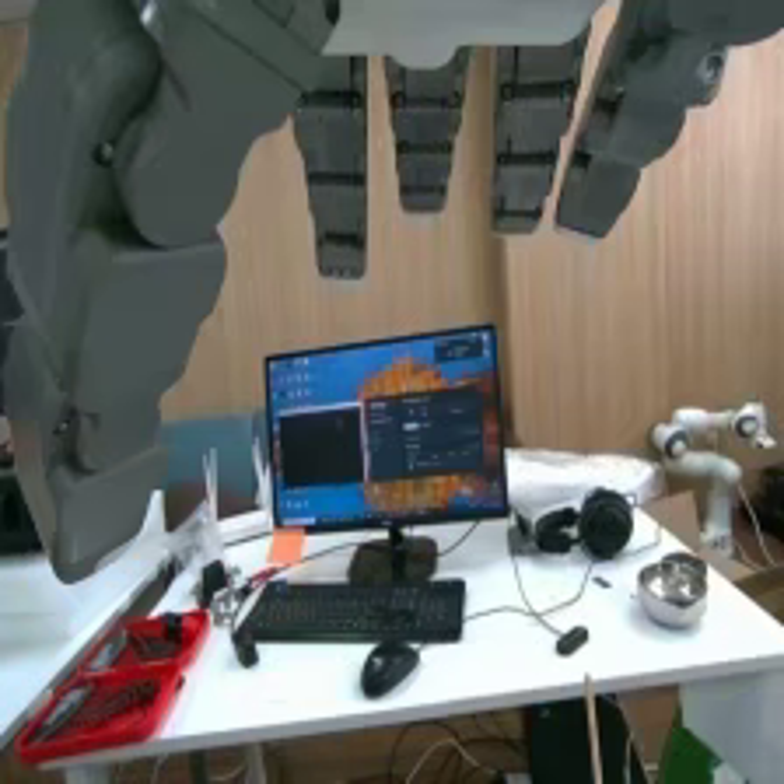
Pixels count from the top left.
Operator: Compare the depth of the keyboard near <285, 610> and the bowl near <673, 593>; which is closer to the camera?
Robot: the bowl
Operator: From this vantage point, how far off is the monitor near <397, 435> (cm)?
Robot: Estimated at 109.9 centimeters.
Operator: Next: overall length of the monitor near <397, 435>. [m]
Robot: Roughly 0.539 meters at its longest.
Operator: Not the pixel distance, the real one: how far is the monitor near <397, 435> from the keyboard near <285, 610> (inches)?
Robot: Looks like 14.5 inches.
